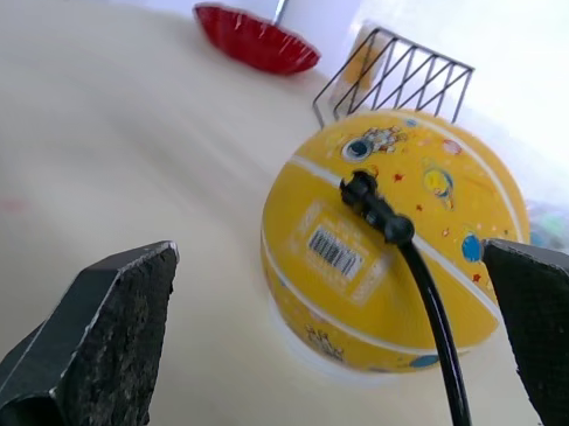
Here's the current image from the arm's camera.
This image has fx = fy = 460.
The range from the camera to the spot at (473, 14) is 77.6 cm.
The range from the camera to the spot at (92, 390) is 6.3 cm.
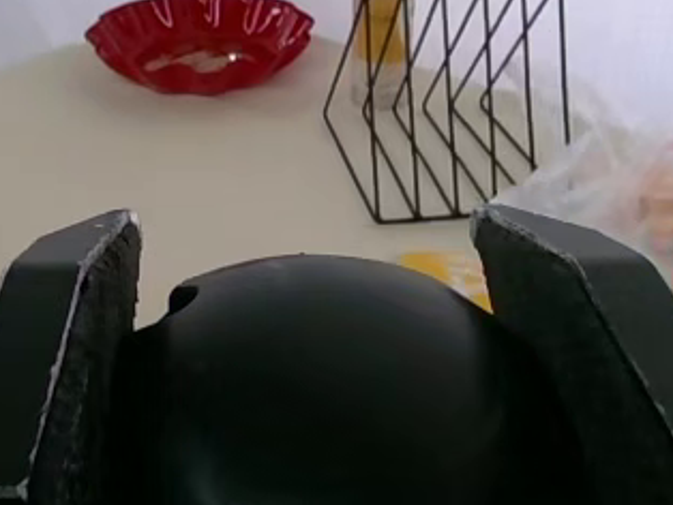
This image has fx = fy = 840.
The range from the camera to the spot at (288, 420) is 7.1 cm.
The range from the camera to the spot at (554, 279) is 8.2 cm.
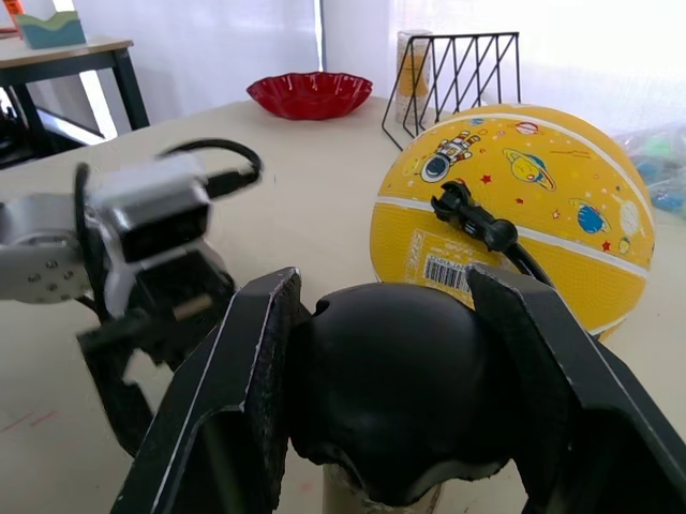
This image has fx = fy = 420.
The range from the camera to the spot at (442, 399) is 6.6 cm.
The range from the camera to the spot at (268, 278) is 8.8 cm.
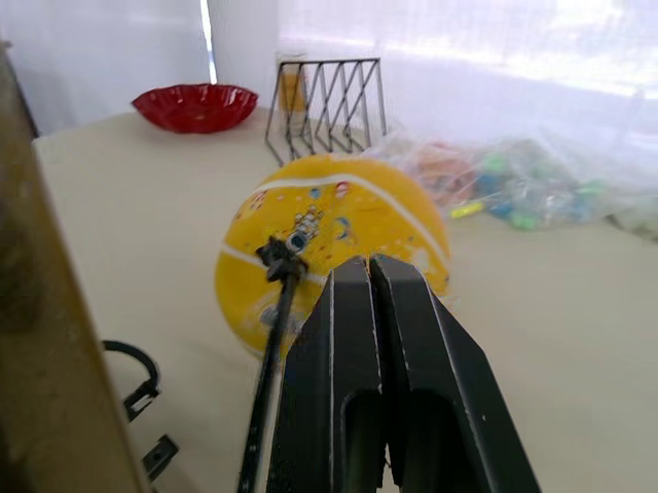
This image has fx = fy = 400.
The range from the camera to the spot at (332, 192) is 25.1 cm.
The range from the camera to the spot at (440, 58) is 71.6 cm.
